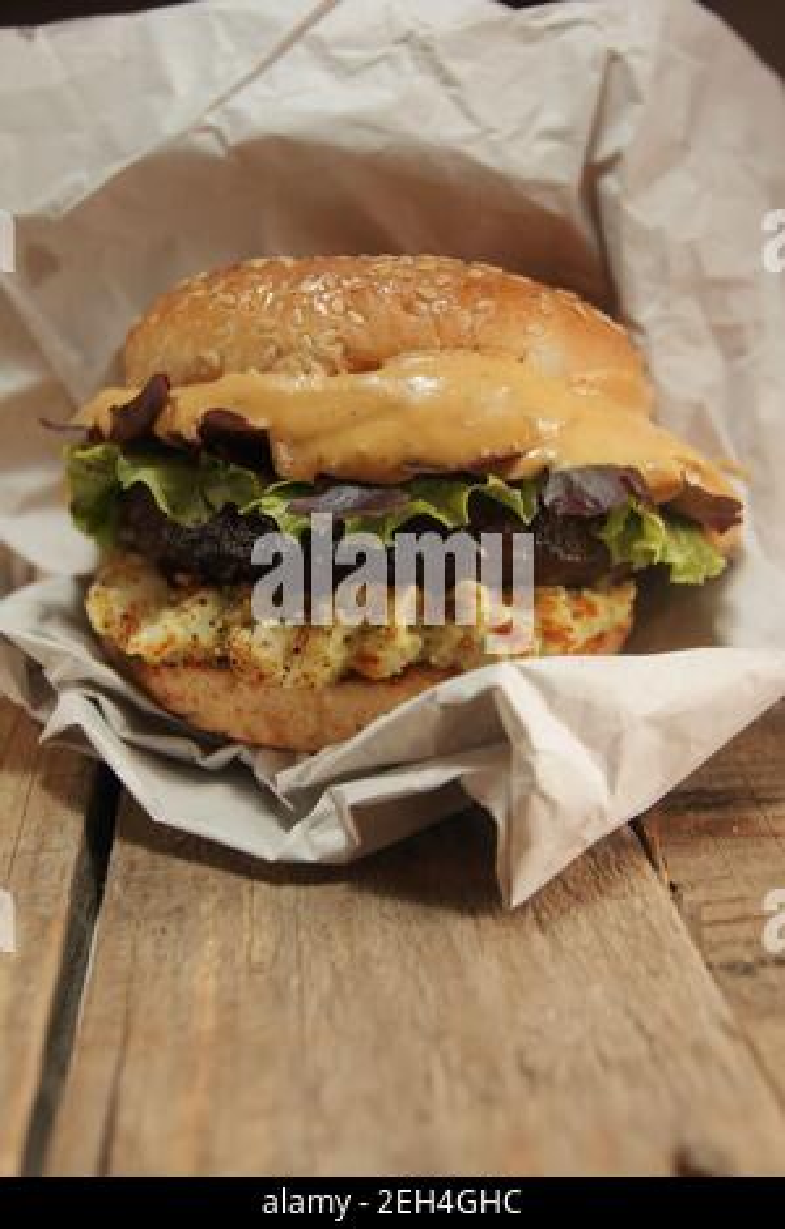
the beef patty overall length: 10 centimetres
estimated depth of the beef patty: 40 centimetres
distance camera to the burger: 39 centimetres
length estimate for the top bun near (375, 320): 10 centimetres
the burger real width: 12 centimetres
